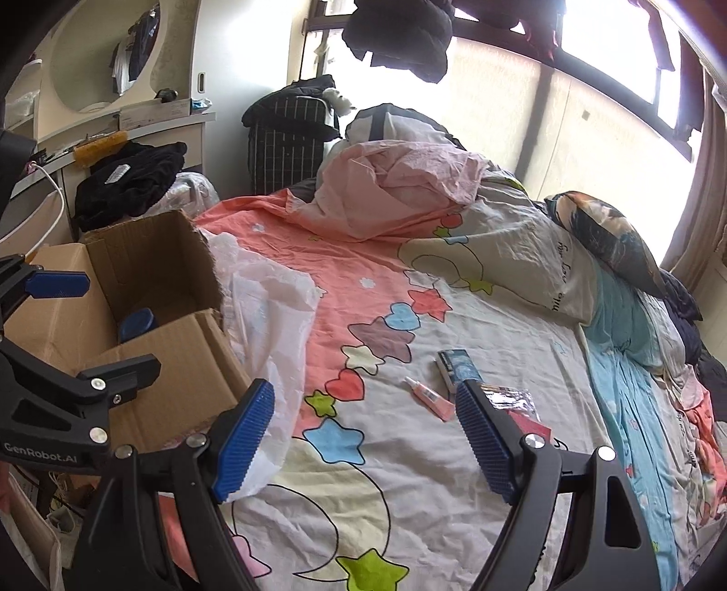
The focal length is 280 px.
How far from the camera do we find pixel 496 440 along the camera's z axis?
2.91 inches

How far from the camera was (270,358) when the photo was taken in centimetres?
29.9

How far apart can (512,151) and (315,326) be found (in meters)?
1.301

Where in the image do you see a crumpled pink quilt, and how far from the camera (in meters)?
(400, 192), 0.553 meters

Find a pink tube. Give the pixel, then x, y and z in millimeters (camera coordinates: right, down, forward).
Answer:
(430, 399), at (80, 107, 321)

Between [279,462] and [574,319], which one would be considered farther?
[574,319]

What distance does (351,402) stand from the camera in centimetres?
31.4

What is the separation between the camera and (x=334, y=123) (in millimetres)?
875

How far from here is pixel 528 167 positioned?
1061 mm

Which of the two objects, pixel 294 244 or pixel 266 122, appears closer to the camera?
pixel 294 244

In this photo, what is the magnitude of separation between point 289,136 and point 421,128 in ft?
1.628

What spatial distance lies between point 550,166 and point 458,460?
1.396 m

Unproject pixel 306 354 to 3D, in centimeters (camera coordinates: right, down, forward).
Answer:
(-7.4, 5.6, 35.3)

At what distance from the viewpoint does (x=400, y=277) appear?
0.521 m

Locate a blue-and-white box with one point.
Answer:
(459, 366)

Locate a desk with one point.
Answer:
(136, 127)

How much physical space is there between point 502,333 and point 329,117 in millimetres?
892

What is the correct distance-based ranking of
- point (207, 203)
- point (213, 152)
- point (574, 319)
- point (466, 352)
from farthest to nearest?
point (213, 152) > point (207, 203) > point (574, 319) > point (466, 352)

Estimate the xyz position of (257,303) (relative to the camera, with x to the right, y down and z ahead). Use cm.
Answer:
(-15.9, -1.1, 39.8)

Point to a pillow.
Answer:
(609, 237)

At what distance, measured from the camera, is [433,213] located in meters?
0.561

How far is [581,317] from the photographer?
48.4cm

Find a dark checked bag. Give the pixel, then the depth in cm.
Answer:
(291,141), 83.1 cm
